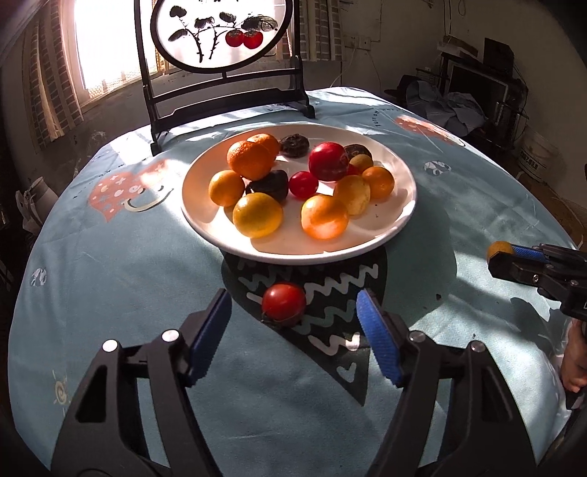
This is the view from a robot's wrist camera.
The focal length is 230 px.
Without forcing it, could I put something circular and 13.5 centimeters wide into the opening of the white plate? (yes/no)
Yes.

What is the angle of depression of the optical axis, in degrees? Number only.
48

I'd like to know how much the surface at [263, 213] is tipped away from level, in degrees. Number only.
50

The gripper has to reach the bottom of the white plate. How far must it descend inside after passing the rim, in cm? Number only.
3.0

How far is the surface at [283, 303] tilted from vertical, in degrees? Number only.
68

